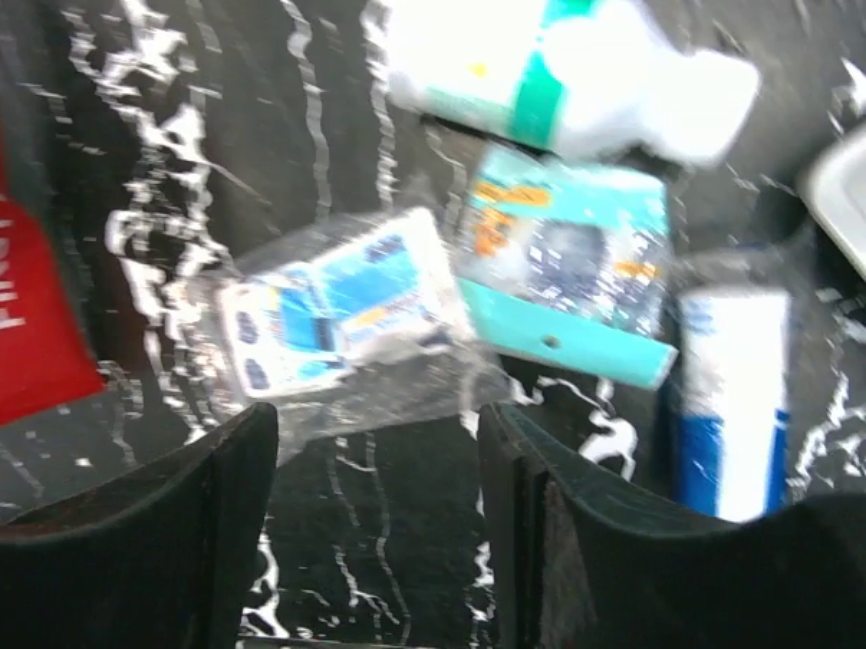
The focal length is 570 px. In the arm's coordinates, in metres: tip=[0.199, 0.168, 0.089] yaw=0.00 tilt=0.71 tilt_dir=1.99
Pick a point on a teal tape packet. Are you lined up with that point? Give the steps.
Teal tape packet: at (555, 307)
Going straight down, the gripper lands at: (439, 355)
Gap right in the image: about 0.041 m
Gap up in the image: about 0.021 m
Image right, in the arm's axes = (cos(yaw), sin(yaw)) = (cos(0.00), sin(0.00)) = (1.000, 0.000)
Image up, in the arm's axes = (-sin(yaw), cos(yaw)) = (0.000, 1.000)
Move = gap right * image right + gap up * image up = 0.041 * (1.000, 0.000) + 0.021 * (0.000, 1.000) = (0.041, 0.021) m
Goal = tip + move = (0.199, 0.168) + (0.041, 0.021) = (0.240, 0.189) m
Distance to move = sqrt(0.041^2 + 0.021^2) = 0.046 m
Lined up (within 0.02 m)? 0.046 >= 0.02, so no
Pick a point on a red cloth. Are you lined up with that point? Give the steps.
Red cloth: at (19, 362)
Going straight down, the gripper lands at: (439, 355)
Gap right in the image: about -0.174 m
Gap up in the image: about -0.011 m
Image right, in the arm's axes = (cos(yaw), sin(yaw)) = (cos(0.00), sin(0.00)) = (1.000, 0.000)
Image up, in the arm's axes = (-sin(yaw), cos(yaw)) = (0.000, 1.000)
Move = gap right * image right + gap up * image up = -0.174 * (1.000, 0.000) + (-0.011) * (0.000, 1.000) = (-0.174, -0.011) m
Goal = tip + move = (0.199, 0.168) + (-0.174, -0.011) = (0.025, 0.157) m
Distance to move = sqrt((-0.174)^2 + (-0.011)^2) = 0.174 m
Lined up (within 0.02 m)? 0.174 >= 0.02, so no
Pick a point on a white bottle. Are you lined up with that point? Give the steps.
White bottle: at (567, 78)
Going straight down, the gripper lands at: (439, 355)
Gap right in the image: about 0.041 m
Gap up in the image: about 0.087 m
Image right, in the arm's axes = (cos(yaw), sin(yaw)) = (cos(0.00), sin(0.00)) = (1.000, 0.000)
Image up, in the arm's axes = (-sin(yaw), cos(yaw)) = (0.000, 1.000)
Move = gap right * image right + gap up * image up = 0.041 * (1.000, 0.000) + 0.087 * (0.000, 1.000) = (0.041, 0.087) m
Goal = tip + move = (0.199, 0.168) + (0.041, 0.087) = (0.240, 0.255) m
Distance to move = sqrt(0.041^2 + 0.087^2) = 0.096 m
Lined up (within 0.02 m)? 0.096 >= 0.02, so no
